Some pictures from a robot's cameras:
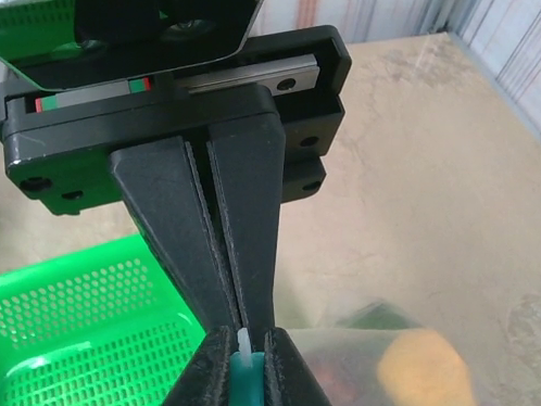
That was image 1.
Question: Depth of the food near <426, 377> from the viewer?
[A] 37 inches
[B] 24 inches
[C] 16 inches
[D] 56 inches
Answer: [C]

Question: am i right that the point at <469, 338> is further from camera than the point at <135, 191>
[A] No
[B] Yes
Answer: [B]

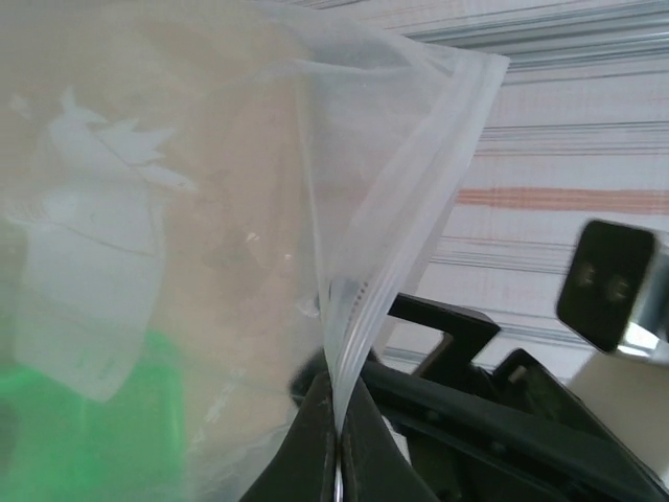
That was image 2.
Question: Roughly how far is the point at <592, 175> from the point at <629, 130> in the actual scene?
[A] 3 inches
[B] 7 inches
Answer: [A]

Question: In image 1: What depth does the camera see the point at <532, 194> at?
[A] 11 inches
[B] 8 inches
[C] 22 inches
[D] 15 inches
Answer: [C]

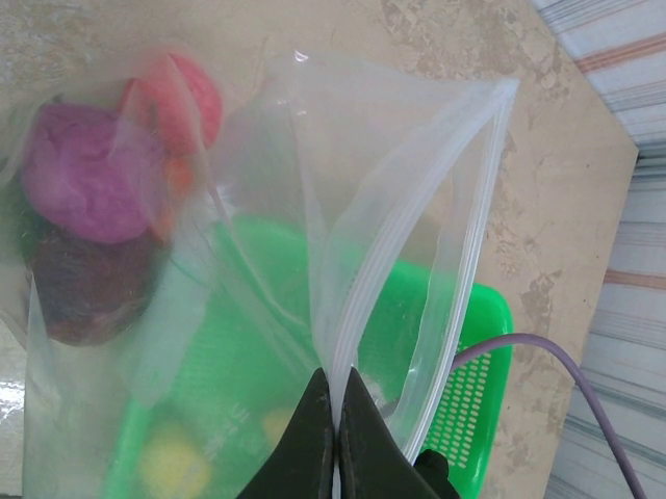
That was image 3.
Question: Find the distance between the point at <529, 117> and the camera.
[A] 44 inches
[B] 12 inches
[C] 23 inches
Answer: [C]

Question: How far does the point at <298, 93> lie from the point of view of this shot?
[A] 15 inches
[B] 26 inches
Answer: [A]

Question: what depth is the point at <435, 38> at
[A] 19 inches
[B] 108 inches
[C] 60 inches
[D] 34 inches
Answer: [A]

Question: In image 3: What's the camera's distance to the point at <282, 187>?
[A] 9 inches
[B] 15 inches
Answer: [B]

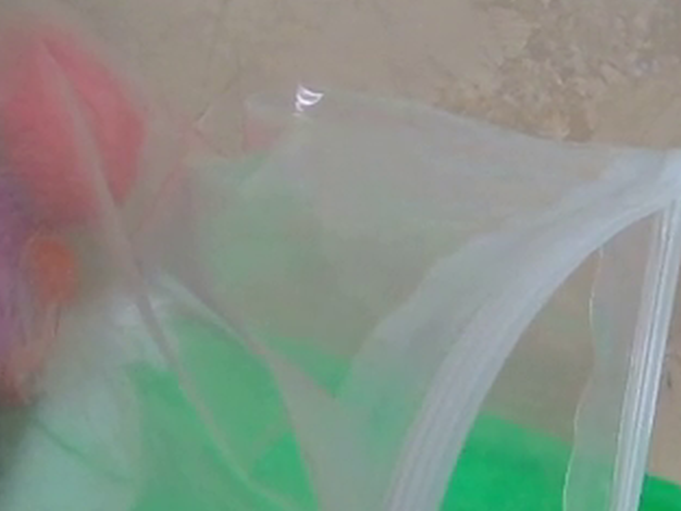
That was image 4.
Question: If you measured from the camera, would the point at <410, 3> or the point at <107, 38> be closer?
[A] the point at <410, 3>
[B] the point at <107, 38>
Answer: [B]

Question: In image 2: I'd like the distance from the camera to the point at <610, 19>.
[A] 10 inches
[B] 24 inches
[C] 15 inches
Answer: [B]

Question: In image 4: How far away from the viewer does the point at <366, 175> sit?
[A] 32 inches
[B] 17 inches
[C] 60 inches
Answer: [B]

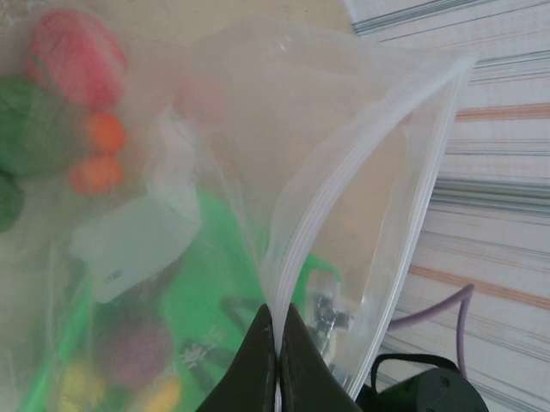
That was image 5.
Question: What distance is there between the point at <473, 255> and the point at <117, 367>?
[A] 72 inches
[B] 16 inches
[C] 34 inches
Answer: [C]

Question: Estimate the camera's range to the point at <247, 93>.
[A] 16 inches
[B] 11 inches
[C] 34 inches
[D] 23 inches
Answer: [A]

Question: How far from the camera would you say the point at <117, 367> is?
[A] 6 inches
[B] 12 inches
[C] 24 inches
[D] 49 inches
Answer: [B]

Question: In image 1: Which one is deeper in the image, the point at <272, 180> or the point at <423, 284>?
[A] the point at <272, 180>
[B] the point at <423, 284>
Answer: [B]

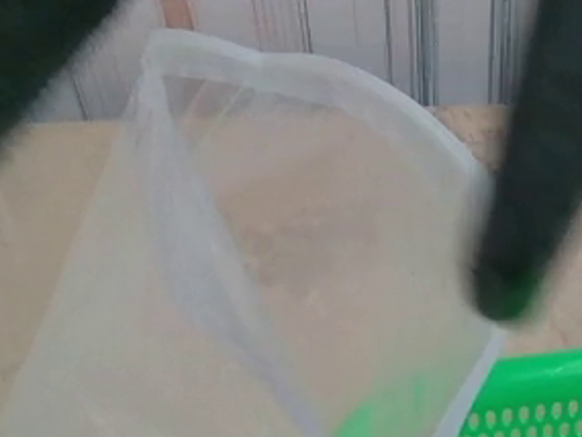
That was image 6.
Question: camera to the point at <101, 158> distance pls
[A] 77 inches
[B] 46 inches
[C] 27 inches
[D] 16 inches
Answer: [C]

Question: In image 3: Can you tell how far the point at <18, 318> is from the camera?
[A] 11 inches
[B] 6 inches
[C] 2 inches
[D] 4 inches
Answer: [A]

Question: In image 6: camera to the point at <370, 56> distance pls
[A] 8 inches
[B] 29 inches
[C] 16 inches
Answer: [B]

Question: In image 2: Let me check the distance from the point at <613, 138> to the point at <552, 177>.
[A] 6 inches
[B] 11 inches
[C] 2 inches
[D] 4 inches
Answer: [D]

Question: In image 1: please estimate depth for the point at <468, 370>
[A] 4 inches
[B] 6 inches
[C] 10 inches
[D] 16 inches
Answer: [D]

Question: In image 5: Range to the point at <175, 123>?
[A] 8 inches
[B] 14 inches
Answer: [B]

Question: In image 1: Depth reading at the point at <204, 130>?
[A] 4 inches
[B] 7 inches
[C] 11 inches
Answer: [A]

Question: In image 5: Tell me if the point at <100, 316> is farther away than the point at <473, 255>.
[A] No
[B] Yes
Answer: [A]

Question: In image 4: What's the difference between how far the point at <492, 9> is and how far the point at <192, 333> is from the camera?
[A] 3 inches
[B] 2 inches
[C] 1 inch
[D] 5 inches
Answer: [D]

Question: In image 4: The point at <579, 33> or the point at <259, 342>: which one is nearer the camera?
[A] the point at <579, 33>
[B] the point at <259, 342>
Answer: [B]

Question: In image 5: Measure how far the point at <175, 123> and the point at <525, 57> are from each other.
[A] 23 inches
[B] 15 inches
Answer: [A]

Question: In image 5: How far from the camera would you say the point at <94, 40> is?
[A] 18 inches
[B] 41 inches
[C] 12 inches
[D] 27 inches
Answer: [C]

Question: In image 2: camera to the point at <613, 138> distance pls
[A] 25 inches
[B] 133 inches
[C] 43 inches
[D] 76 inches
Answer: [A]

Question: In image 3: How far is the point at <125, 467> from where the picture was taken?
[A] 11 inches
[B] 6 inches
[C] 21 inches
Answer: [A]

